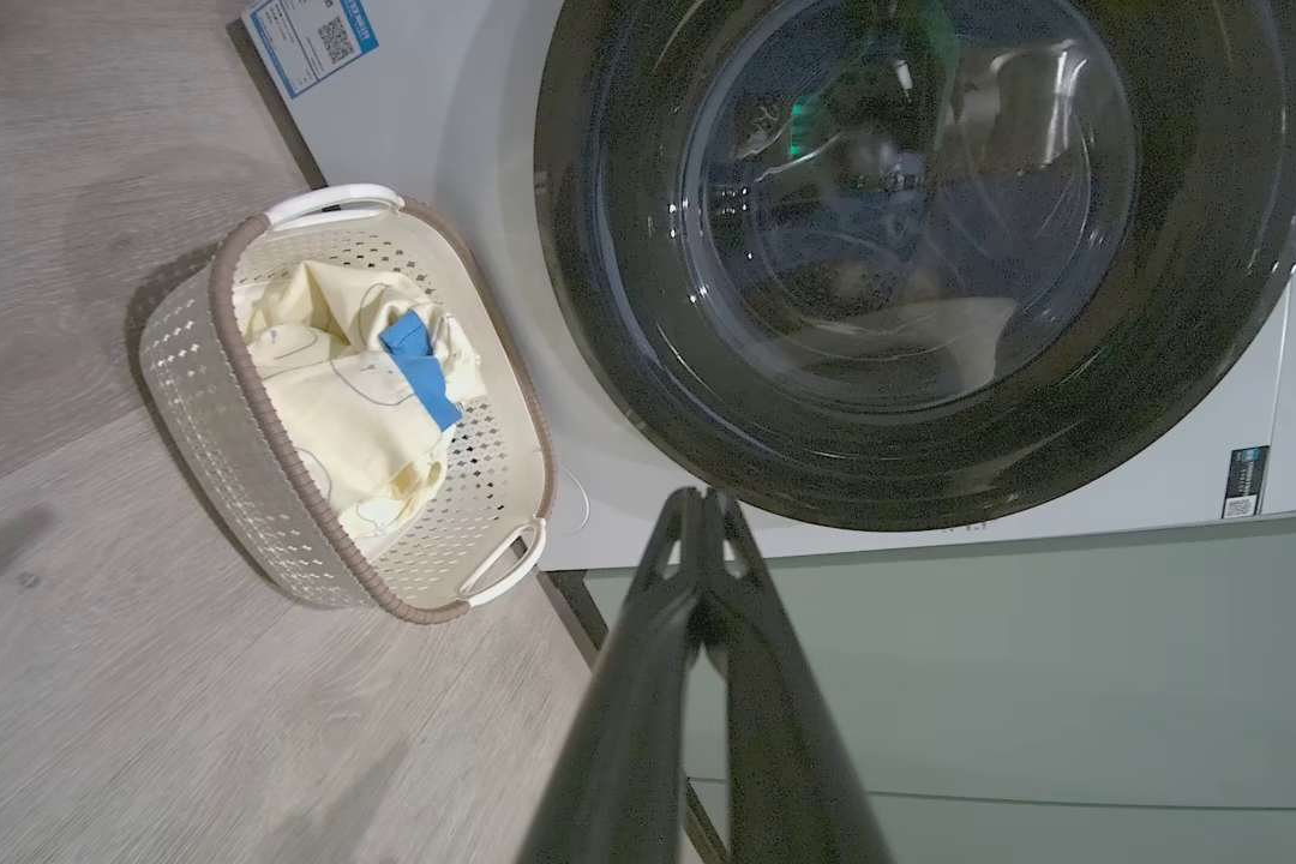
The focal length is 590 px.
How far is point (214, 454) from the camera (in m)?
0.362
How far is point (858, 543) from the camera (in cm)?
54.1
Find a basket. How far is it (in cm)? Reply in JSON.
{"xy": [431, 577], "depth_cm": 46.5}
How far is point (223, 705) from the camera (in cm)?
39.7
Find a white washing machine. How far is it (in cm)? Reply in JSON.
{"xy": [970, 271], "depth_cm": 41.5}
